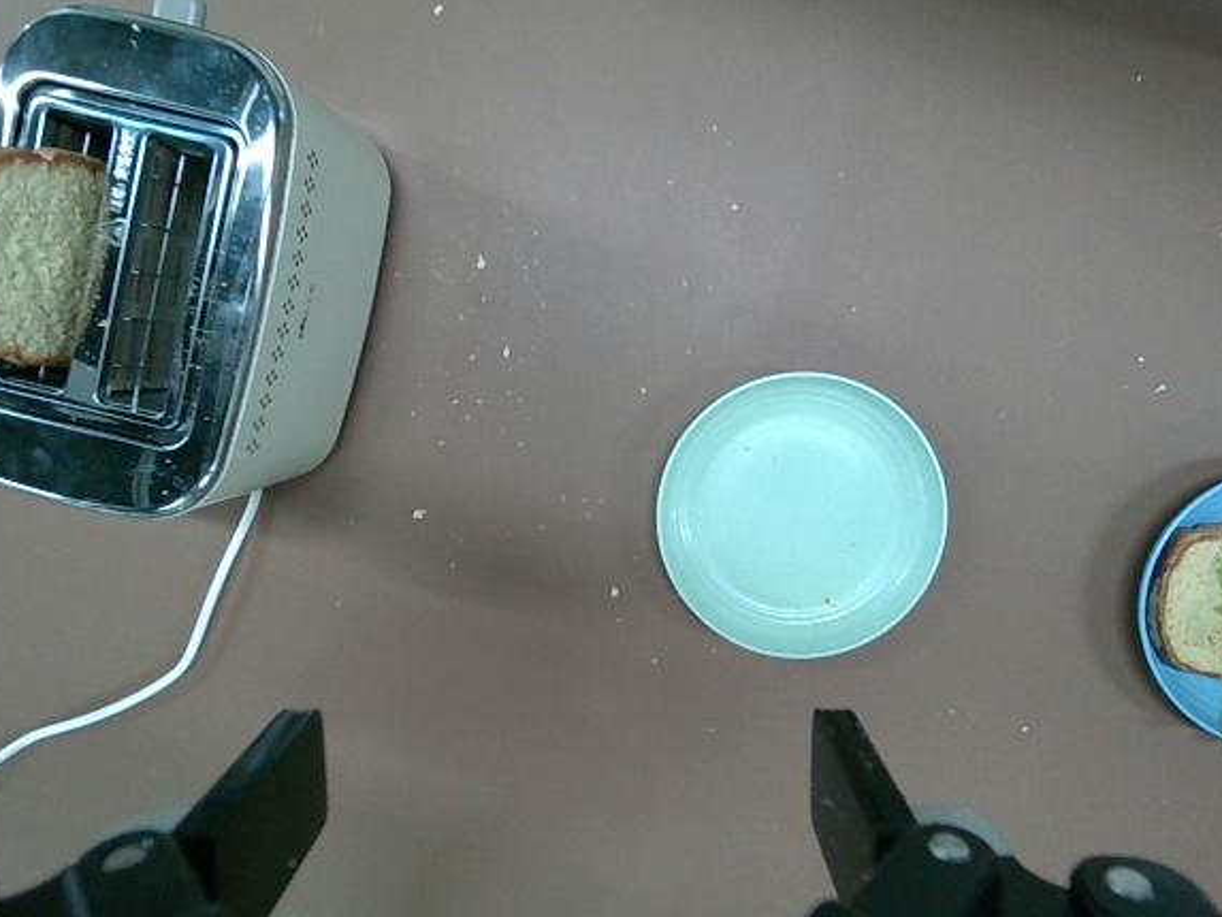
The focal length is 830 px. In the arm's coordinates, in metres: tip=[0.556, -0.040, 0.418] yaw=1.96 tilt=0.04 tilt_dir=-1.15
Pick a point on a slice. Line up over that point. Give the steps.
Slice: pixel (15, 214)
Spot straight below the gripper: (635, 447)
Gap right in the image ≈ -0.278 m
Gap up in the image ≈ 0.141 m
Image right, in the arm's axes = (cos(yaw), sin(yaw)) = (cos(1.96), sin(1.96)) = (-0.379, 0.925)
Image up, in the arm's axes = (-sin(yaw), cos(yaw)) = (-0.925, -0.379)
Move = gap right * image right + gap up * image up = -0.278 * (-0.379, 0.925) + 0.141 * (-0.925, -0.379) = (-0.025, -0.311) m
Goal = tip + move = (0.556, -0.040) + (-0.025, -0.311) = (0.531, -0.351) m
Distance to move = sqrt((-0.025)^2 + (-0.311)^2) = 0.312 m
Already lined up (within 0.02 m)? 0.312 >= 0.02, so no
